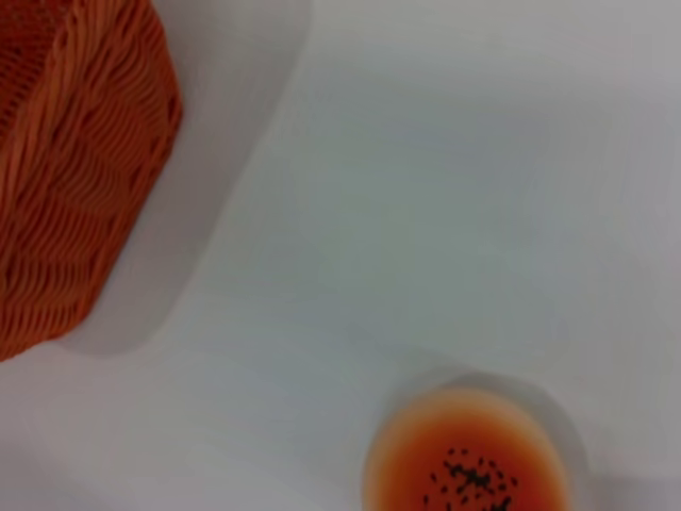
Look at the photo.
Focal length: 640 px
Is distance camera to point (113, 340) smaller than 20 cm? No
How far would I have to move to get from point (396, 32) to point (395, 194) in a straight line, in centimeters? Tell me briefly. Just about 7.7 cm.
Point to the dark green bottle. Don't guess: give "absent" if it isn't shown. absent
I'd like the distance from the camera to the basket. Give it in centimeters. Tell me briefly. Don't guess: give "absent" if it isn't shown. Maybe 23.1 cm.
